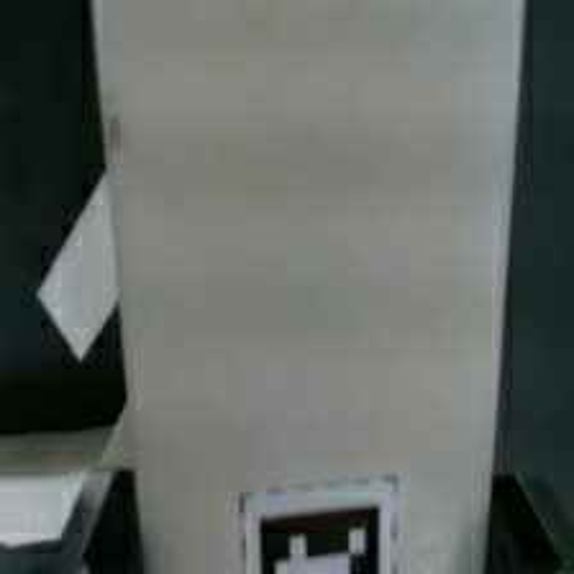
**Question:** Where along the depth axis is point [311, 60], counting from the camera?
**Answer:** ~61 mm

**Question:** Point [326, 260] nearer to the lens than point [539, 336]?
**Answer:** yes

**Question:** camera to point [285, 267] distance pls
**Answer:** ~65 mm

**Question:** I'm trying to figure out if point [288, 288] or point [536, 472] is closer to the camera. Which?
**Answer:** point [288, 288]

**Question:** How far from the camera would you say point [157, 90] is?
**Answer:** ~60 mm

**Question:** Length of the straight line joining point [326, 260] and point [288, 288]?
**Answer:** ~7 mm

